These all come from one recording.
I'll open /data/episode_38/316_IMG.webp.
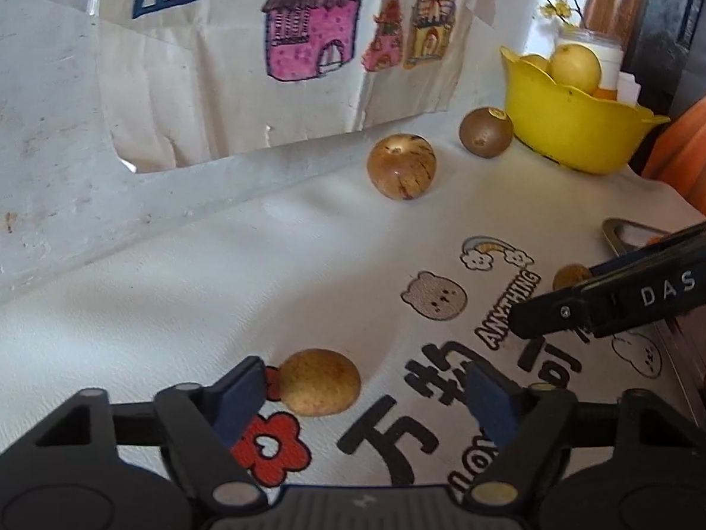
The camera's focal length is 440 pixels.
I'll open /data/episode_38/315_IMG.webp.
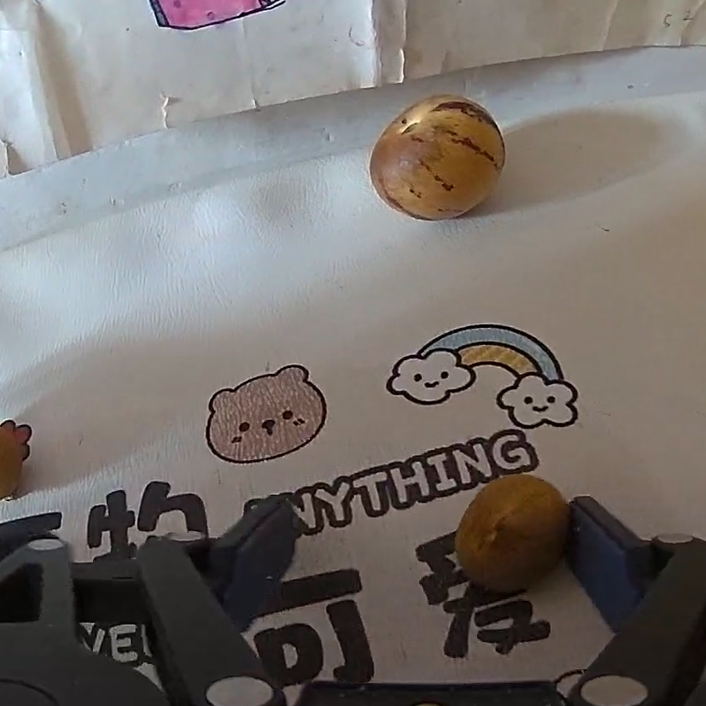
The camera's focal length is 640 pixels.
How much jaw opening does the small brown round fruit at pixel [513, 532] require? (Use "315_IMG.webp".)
26 mm
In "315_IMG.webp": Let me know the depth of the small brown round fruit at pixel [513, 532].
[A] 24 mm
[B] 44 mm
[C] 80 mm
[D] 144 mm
D
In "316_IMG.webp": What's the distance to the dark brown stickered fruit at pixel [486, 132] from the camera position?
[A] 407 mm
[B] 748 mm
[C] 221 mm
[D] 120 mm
A
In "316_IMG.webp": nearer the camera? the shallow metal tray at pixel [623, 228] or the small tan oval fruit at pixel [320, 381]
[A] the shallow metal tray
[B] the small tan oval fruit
B
